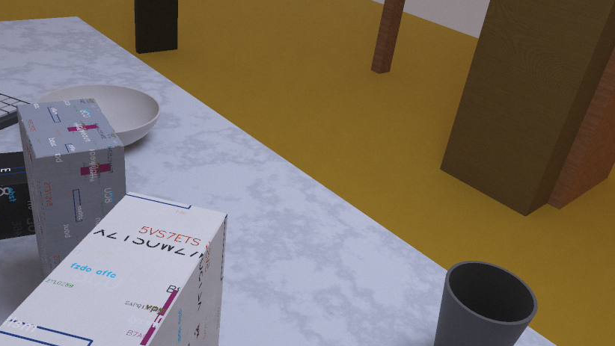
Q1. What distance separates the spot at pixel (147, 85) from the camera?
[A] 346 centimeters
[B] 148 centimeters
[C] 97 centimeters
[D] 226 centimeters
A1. [C]

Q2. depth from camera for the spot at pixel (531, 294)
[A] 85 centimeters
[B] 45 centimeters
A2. [B]

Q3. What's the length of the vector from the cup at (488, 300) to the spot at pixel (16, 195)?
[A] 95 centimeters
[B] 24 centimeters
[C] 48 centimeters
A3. [C]

